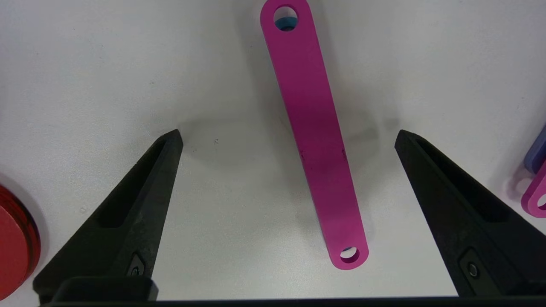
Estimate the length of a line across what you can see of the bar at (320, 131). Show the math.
Actual size ≈ 2.0 cm
Edges: (294, 138), (339, 127)
Apparent size = √((339 - 294)² + (138 - 127)²) = 46 px
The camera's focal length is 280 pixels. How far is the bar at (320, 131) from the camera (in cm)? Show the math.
Distance from the camera = focal length · actual size / apparent size = 280 · 2.0 / 46 = 12.2 cm
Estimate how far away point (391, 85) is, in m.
0.126
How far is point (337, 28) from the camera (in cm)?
11.8
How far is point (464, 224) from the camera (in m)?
0.078
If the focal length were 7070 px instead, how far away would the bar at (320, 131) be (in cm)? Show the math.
Distance from the camera = focal length · actual size / apparent size = 7070 · 2.0 / 46 = 307.4 cm
